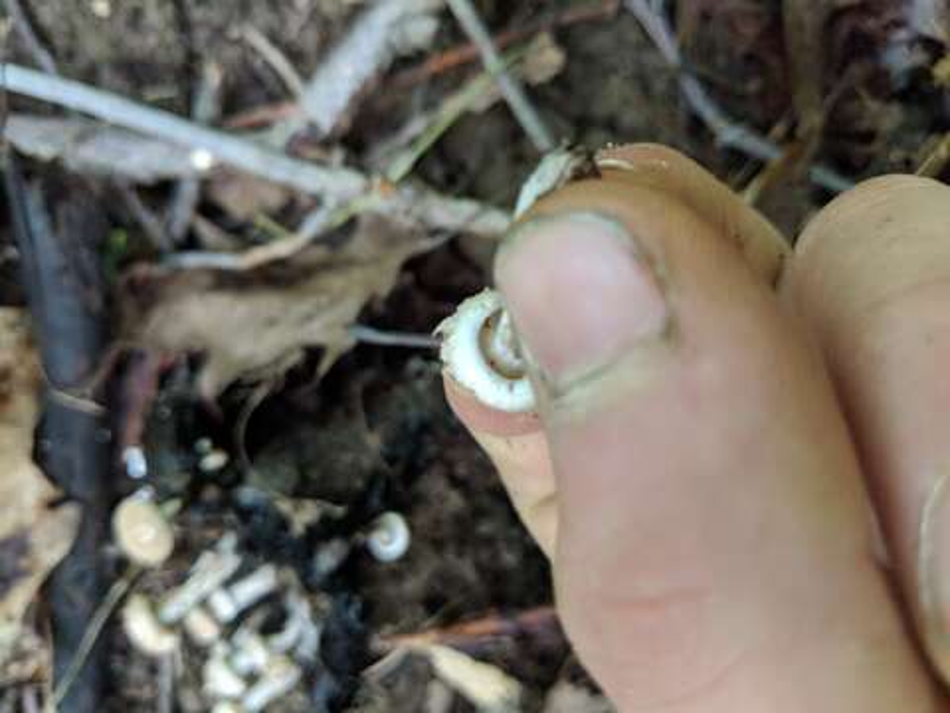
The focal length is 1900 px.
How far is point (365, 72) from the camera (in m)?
0.343
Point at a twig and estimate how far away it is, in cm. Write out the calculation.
Location: (479, 630)
Endpoints: (377, 646), (557, 618)
Span in the image = sqrt((557 - 377)^2 + (646 - 618)^2) = 182 px
Physical span: about 3.2 cm
Depth = focal length * physical span / span in the image = 1900 * 3.2 / 182 = 33.4 cm
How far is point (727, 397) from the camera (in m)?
0.235
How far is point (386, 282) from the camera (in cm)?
34.6
